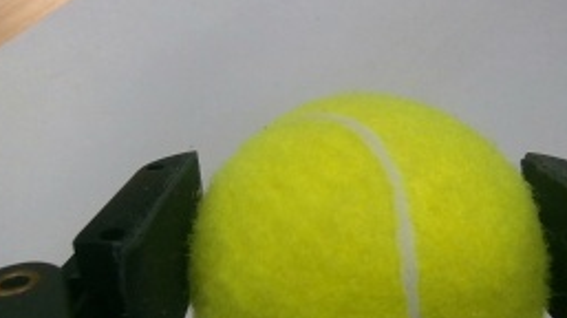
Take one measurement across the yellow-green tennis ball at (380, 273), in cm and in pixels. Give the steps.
Real size ≈ 6.8 cm
Opposite edges: (190, 273), (546, 273)
Apparent size = 546 − 190 = 356 px
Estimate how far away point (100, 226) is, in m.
0.08
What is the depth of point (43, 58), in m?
0.27
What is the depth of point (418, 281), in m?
0.08
